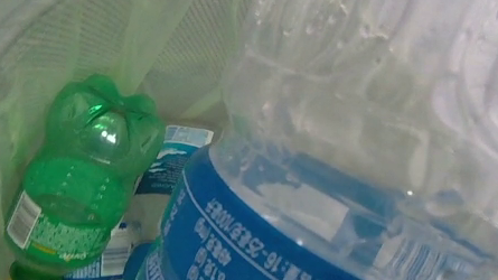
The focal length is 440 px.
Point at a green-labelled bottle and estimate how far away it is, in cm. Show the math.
Position in the image: (104, 134)
Edges: (25, 171), (120, 219)
Apparent size = sqrt((120 - 25)^2 + (219 - 171)^2) = 106 px
Actual size ≈ 5.8 cm
Depth = focal length * actual size / apparent size = 440 * 5.8 / 106 = 24.1 cm
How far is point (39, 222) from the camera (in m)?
0.245
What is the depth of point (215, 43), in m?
0.277
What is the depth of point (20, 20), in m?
0.160
